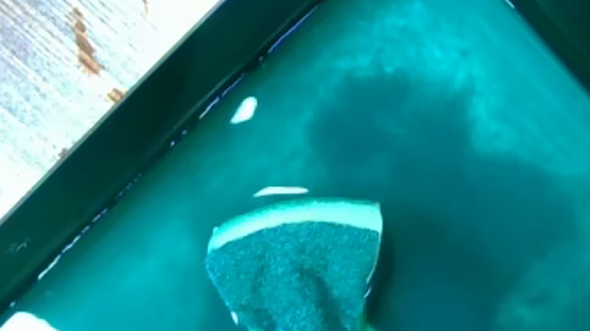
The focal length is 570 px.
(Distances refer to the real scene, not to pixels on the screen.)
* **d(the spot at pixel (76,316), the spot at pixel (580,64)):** 7.6 inches.
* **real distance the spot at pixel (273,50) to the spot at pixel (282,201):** 2.0 inches.
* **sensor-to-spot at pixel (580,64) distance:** 7.2 inches.
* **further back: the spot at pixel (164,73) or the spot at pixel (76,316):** The spot at pixel (76,316).
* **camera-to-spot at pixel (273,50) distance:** 7.9 inches.
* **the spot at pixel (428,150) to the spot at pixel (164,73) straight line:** 3.4 inches.
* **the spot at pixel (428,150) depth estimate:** 7.6 inches.
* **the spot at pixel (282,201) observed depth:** 7.8 inches.
